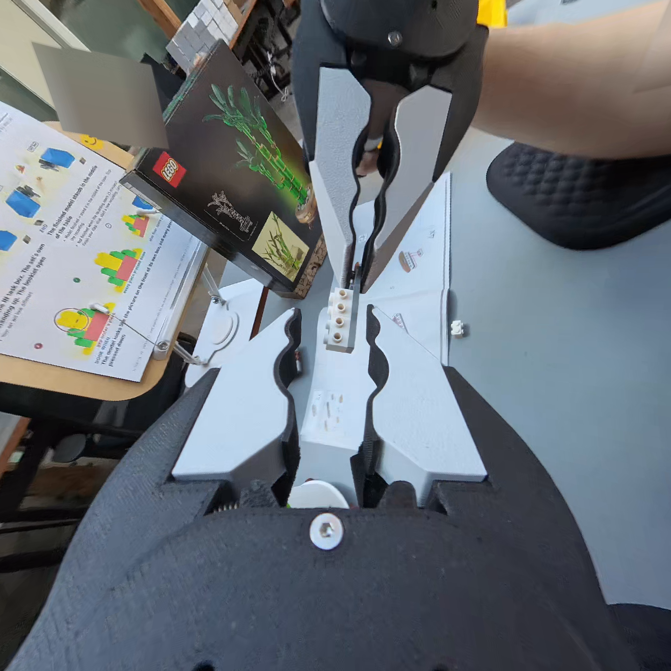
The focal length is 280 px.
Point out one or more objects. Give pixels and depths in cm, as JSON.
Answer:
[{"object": "open instruction booklet", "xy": [334, 410], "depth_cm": 35.1}, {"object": "sub-assembly", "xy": [340, 321], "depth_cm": 13.6}, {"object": "set box", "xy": [232, 174], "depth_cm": 34.6}, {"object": "grey table", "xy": [544, 399], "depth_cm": 24.2}]

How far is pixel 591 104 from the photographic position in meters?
0.215

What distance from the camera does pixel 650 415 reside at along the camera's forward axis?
0.205 metres

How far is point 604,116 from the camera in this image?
0.219m

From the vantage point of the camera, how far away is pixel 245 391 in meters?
0.085

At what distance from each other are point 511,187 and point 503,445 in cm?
35.7

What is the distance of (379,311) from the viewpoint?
0.125 m

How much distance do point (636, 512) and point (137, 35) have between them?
721.0 cm

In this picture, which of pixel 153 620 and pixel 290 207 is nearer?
pixel 153 620

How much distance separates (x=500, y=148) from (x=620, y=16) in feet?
0.593

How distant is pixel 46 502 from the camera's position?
6.841ft

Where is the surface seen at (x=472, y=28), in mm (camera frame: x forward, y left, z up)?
(128, -62, 140)

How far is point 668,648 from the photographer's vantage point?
0.507 ft

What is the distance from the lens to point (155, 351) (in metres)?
0.364

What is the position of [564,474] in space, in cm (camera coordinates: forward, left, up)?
(21.7, -17.7, -10.7)

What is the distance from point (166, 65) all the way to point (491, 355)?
7.140 m

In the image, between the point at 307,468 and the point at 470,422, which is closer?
the point at 470,422
